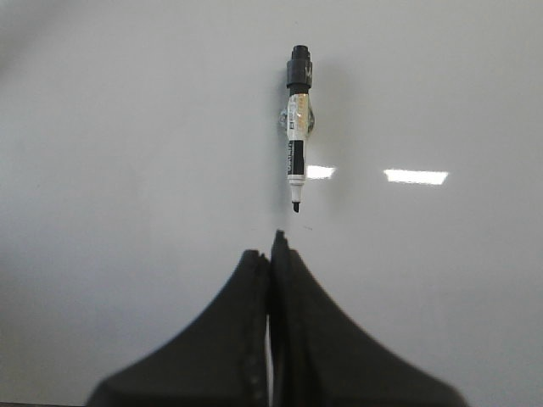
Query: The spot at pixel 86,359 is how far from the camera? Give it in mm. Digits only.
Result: 355
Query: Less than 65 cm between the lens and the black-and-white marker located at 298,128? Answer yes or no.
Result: Yes
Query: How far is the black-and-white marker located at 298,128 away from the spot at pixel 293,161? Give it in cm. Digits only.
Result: 2.8
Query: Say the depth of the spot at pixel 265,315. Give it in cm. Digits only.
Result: 9.4
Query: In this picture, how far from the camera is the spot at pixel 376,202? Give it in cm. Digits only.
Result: 36.1
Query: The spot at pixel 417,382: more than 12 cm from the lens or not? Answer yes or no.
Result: No
